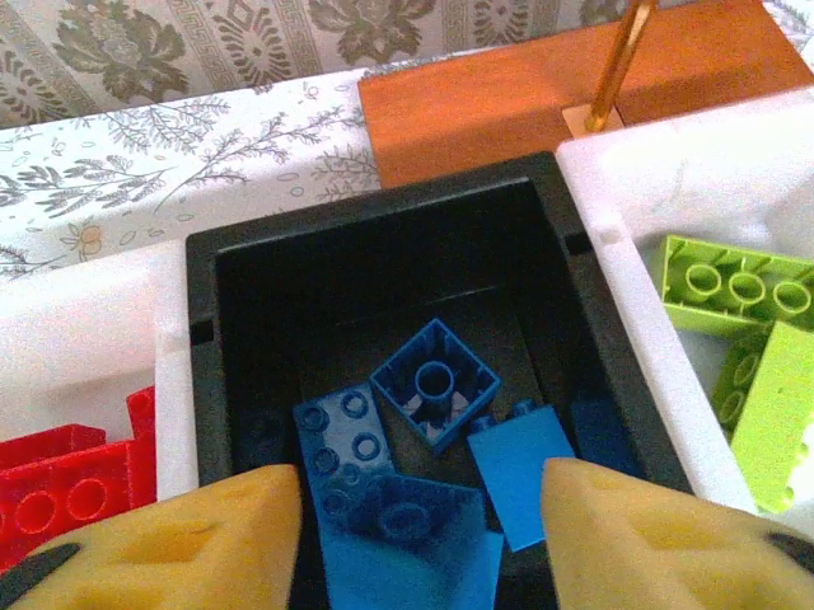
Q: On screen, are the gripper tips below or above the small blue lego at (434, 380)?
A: below
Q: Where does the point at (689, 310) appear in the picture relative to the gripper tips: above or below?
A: above
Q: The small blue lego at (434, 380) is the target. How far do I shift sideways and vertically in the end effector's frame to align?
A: 0.006 m to the right, then 0.032 m down
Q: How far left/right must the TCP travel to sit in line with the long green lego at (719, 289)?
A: 0.119 m to the right
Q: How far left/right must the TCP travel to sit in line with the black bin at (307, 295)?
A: 0.040 m to the left
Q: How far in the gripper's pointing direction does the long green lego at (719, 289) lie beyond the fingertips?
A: 0.109 m
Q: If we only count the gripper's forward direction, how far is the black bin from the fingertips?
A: 0.095 m
